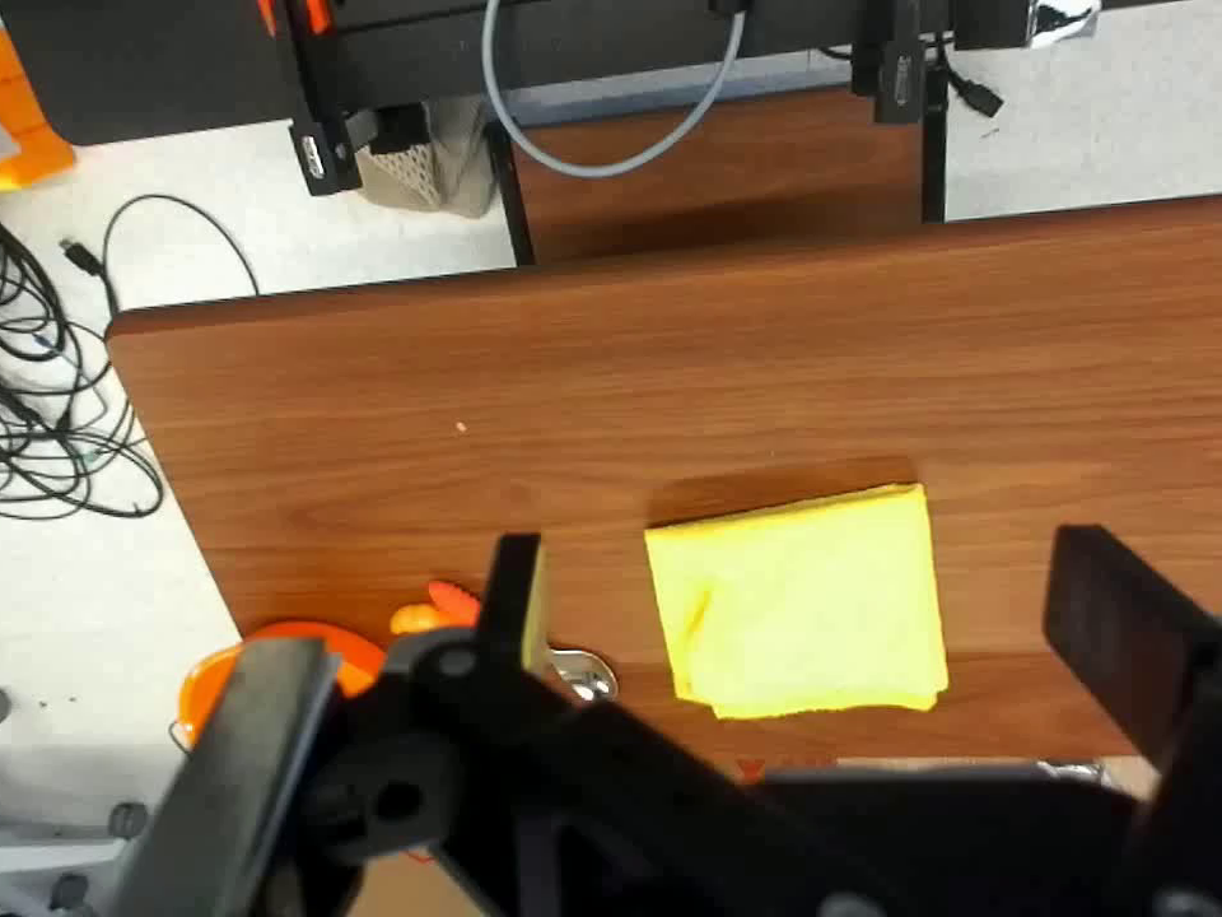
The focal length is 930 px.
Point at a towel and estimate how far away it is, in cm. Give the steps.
Pixel: (798, 581)
Edge pixels: (664, 638), (935, 593)
Size in pixels = √((935 - 664)² + (638 - 593)²) = 275 px
Real size ≈ 15.8 cm
Distance from the camera = focal length × real size / size in pixels = 930 × 15.8 / 275 = 53.4 cm
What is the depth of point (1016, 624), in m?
0.534
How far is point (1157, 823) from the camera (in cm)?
8.0
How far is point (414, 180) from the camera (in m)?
1.126
